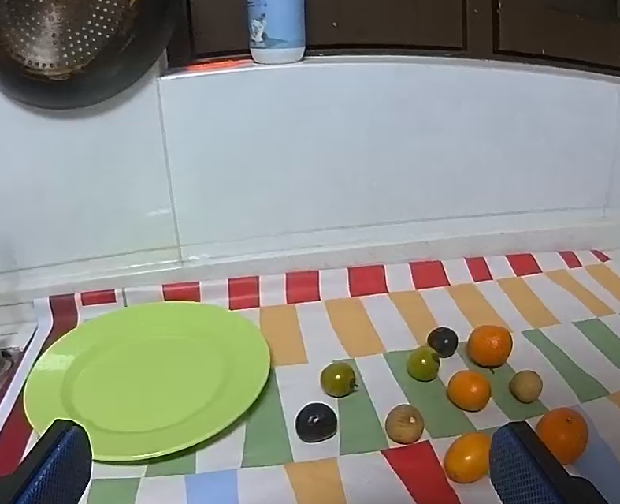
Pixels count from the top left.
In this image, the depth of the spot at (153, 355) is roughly 0.421 m.
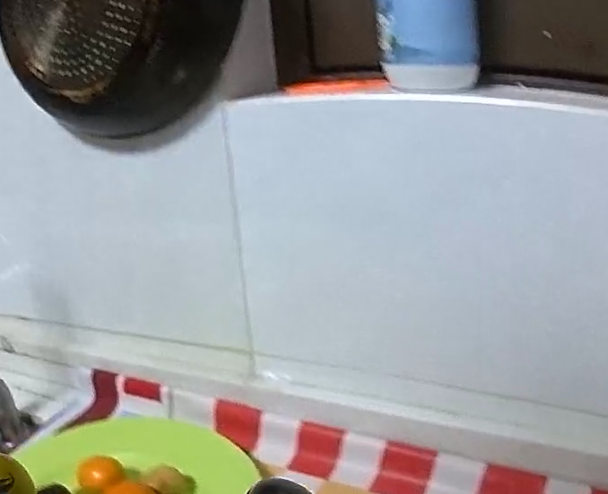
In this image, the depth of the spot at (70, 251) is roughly 0.455 m.
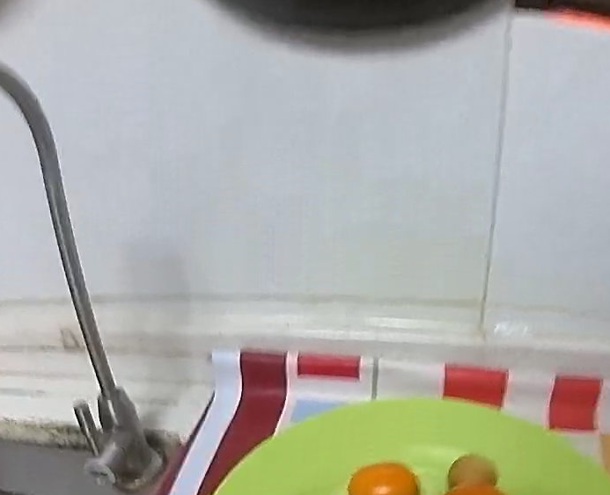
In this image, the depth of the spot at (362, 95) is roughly 0.297 m.
